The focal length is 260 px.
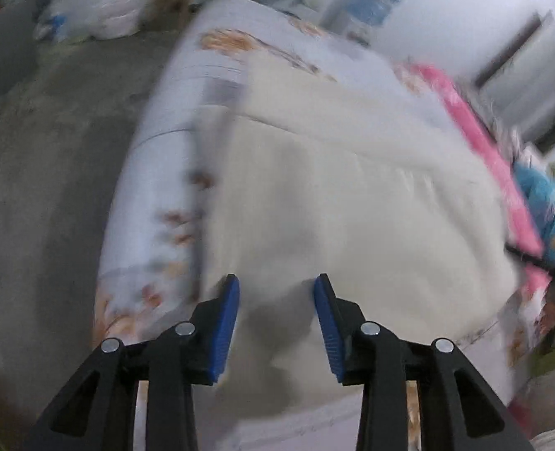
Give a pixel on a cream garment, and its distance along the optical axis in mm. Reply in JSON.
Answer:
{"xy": [358, 188], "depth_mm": 170}

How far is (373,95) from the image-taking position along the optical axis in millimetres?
320

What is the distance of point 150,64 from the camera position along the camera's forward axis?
32.09 inches

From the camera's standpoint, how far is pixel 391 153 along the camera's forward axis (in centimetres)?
20.3

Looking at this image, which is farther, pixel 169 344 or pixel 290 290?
pixel 290 290

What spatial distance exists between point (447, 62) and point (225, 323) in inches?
101.90

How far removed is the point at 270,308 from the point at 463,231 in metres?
0.20

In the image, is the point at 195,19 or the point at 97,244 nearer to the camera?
the point at 195,19

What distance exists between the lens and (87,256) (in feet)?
1.59

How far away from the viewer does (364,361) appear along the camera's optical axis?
2.67 inches

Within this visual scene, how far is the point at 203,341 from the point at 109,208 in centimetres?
63.9

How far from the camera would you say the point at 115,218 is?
0.14m

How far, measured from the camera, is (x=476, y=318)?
15.8 centimetres

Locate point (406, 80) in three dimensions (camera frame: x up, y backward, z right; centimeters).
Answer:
(33.8, -47.1, 30.5)

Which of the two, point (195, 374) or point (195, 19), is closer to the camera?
point (195, 374)

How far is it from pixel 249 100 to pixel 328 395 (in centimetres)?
20.8

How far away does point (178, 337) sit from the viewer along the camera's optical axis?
0.07m

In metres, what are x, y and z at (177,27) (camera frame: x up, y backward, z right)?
(1.087, -1.003, -0.548)
